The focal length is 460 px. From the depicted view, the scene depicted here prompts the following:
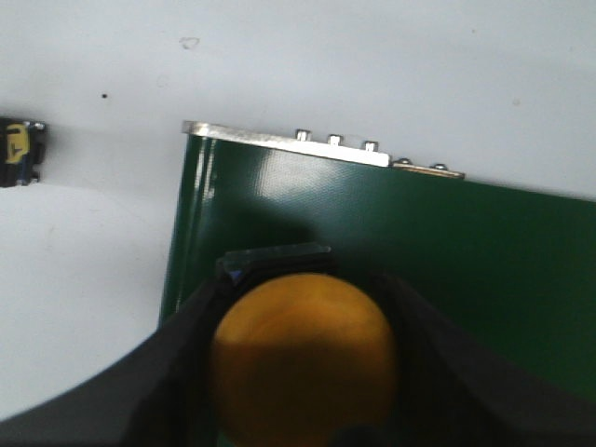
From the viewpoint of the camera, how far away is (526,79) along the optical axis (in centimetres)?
25.7

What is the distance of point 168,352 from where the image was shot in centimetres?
8.4

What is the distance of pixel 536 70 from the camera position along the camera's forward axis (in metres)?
0.26

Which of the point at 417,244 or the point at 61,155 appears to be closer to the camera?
the point at 417,244

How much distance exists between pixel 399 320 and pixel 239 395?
3.9 cm

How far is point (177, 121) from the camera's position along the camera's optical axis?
0.767ft

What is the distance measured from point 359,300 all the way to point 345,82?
0.17 meters

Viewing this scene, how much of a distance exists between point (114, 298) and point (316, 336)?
17.4 centimetres

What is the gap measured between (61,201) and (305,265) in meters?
0.15

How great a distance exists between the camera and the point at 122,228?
0.23 m

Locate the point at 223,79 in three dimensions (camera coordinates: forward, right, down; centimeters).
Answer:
(23.5, -3.8, -6.3)

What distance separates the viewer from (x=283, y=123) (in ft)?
0.79

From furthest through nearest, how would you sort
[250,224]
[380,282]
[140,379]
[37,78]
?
[37,78]
[250,224]
[380,282]
[140,379]

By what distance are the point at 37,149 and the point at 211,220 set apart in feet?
0.35

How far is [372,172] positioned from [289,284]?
0.283 ft

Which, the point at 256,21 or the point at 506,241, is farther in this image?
the point at 256,21

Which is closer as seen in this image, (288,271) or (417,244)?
(288,271)

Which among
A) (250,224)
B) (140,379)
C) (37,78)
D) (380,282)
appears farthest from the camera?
(37,78)

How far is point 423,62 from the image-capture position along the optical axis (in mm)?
248

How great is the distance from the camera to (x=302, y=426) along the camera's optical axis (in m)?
0.09

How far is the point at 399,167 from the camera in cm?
18.1

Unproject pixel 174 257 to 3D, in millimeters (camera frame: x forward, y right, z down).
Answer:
(177, -48, 21)

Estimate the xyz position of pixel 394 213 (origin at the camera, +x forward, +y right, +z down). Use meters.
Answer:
(0.181, 0.038, 0.004)
